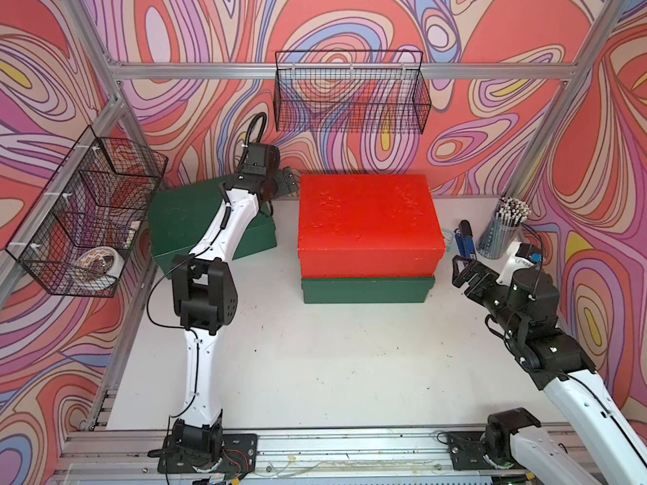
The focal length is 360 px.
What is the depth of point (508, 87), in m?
0.975
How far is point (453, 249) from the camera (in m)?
1.093
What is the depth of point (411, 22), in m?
0.854
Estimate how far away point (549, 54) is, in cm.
90.2
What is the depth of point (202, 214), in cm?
102.5
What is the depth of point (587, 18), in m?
0.835
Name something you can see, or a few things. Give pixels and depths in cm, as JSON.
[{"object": "red shoebox", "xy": [347, 228], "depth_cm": 83.0}, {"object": "blue black stapler", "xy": [463, 236], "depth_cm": 107.6}, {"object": "mesh cup of pencils", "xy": [498, 237], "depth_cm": 100.4}, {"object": "teal square clock", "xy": [449, 241], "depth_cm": 107.9}]
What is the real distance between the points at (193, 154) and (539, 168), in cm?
107.9
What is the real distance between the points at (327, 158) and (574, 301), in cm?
80.6
